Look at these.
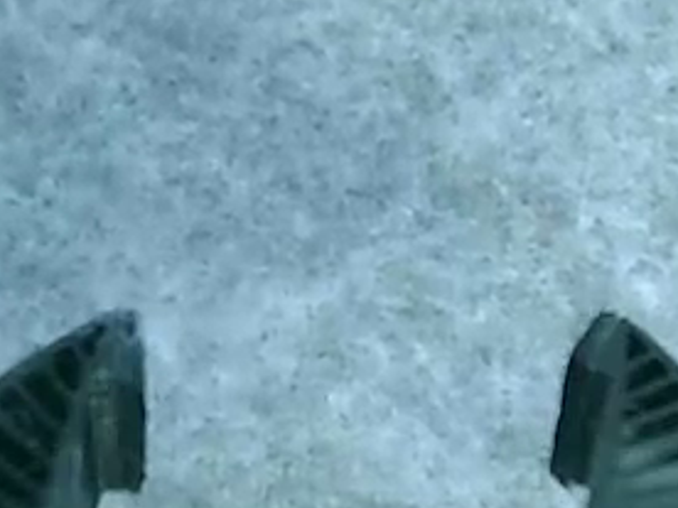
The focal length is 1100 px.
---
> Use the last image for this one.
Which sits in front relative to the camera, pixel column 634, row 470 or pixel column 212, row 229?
Pixel column 634, row 470.
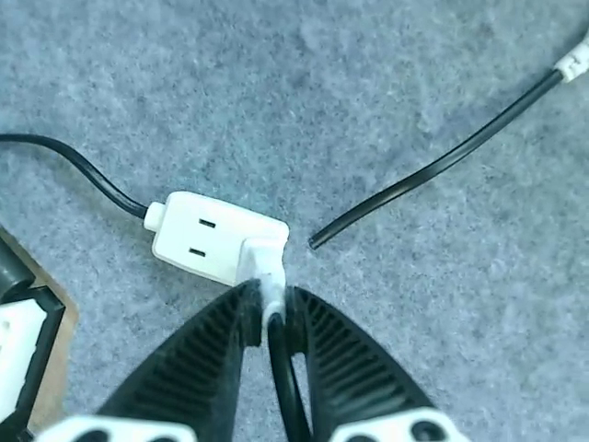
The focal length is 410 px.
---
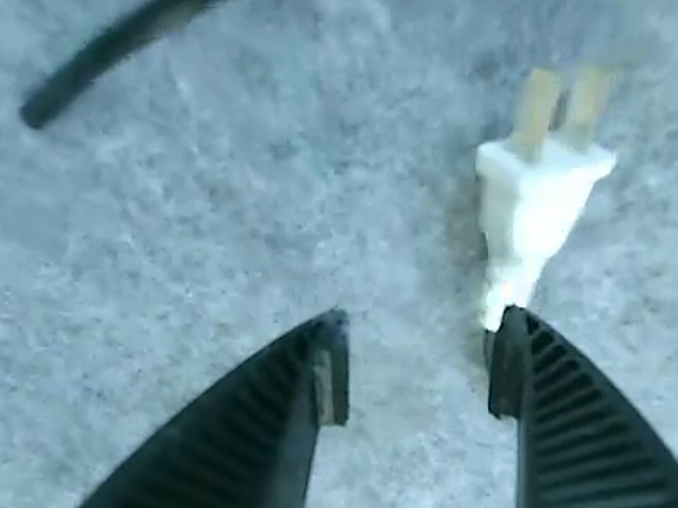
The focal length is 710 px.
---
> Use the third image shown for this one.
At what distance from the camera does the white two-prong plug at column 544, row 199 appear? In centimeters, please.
~12.5 centimeters.
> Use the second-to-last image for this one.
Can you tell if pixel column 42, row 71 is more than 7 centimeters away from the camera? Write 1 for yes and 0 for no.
1
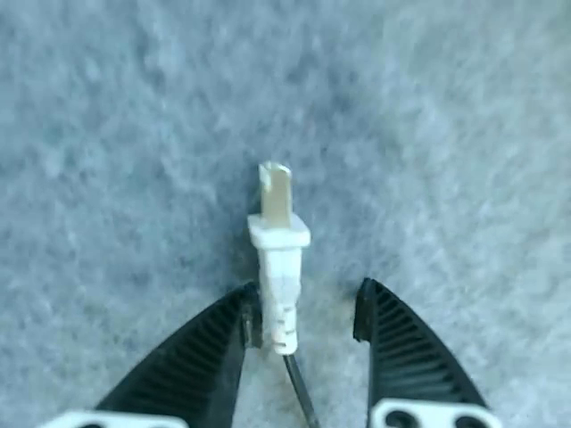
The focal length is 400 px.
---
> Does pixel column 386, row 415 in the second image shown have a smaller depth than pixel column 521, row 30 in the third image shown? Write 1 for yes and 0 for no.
1
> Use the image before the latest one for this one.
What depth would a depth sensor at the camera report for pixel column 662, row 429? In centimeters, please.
~15.6 centimeters.
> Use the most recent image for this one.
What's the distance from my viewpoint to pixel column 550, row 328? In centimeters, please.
~14.4 centimeters.
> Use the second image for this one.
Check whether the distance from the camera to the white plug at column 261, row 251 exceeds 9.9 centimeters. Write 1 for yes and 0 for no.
1
